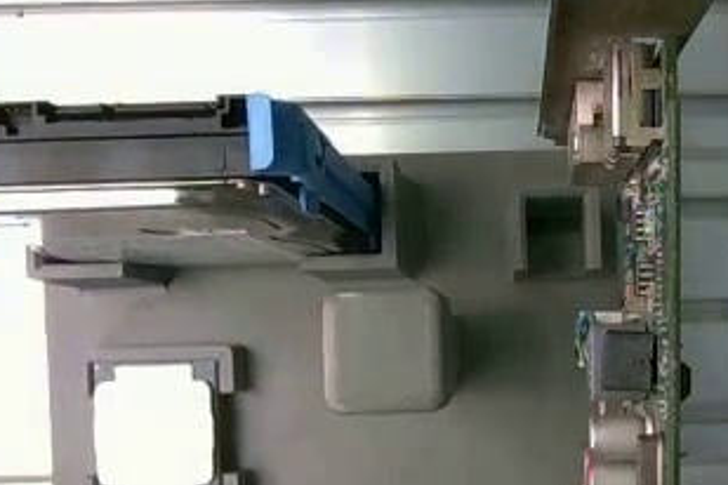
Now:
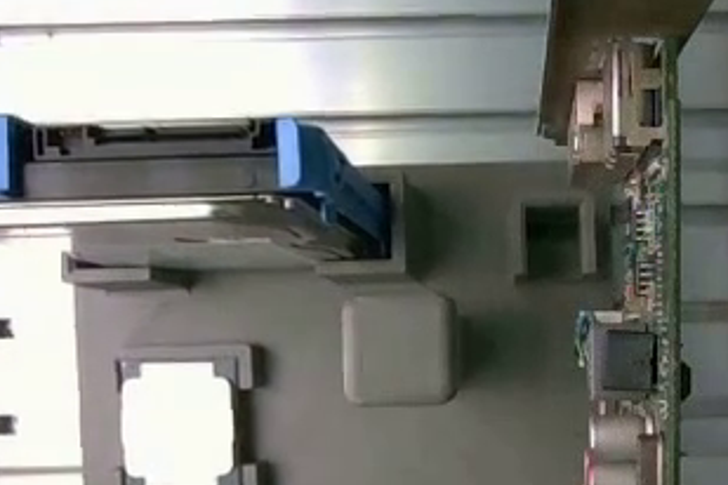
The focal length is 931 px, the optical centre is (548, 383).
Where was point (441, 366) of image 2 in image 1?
[433, 369]
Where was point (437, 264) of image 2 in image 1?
[430, 260]
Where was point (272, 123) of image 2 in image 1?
[242, 99]
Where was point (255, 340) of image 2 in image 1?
[237, 341]
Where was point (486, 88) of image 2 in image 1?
[485, 71]
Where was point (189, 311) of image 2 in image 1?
[166, 311]
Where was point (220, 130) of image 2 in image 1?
[185, 108]
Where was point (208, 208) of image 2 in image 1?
[174, 194]
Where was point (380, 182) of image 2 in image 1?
[369, 171]
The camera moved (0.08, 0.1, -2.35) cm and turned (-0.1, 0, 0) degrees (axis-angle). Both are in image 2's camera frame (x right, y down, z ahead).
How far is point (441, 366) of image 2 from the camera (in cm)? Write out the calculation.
Match in image 1: (433, 369)
Lens distortion: small
Without the rotation = (433, 369) rotated by (0.1, 0, 0) degrees = (433, 367)
Disparity in x = 433 - 441 = -8 px, too small to triangulate
Depth ~ 23.9 cm
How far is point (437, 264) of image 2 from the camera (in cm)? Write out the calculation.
Match in image 1: (430, 260)
Lens distortion: small
Without the rotation = (430, 260) rotated by (0.1, 0, 0) degrees = (430, 258)
Disparity in x = 430 - 437 = -7 px, too small to triangulate
Depth ~ 37.7 cm
